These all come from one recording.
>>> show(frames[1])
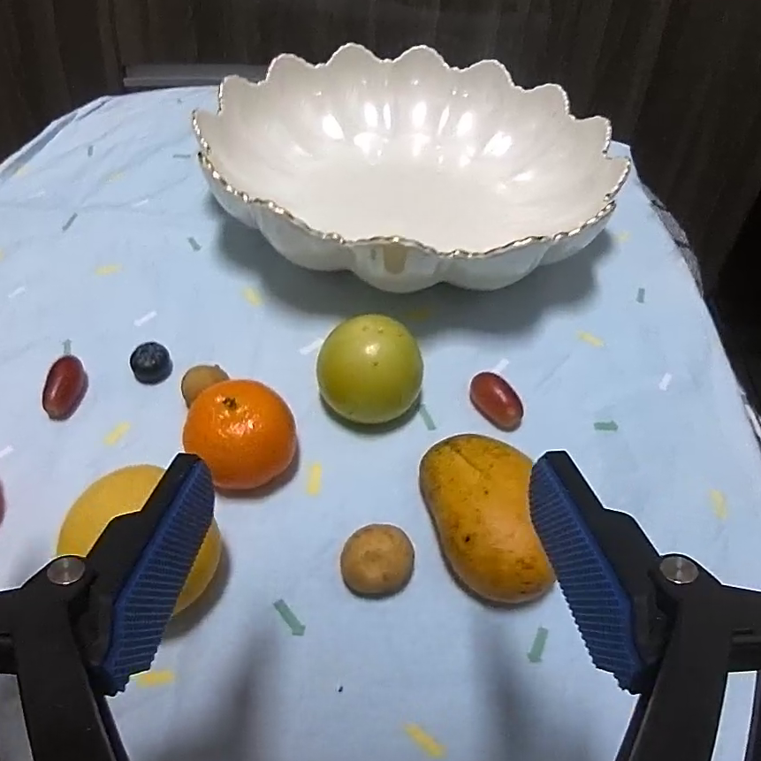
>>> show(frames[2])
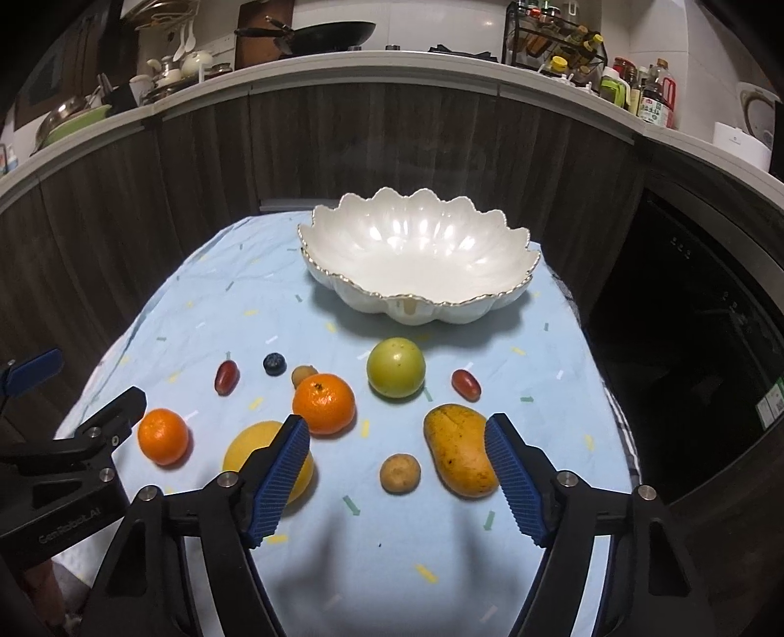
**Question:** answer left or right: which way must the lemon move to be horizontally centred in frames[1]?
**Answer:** right

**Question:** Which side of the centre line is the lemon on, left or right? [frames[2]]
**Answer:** left

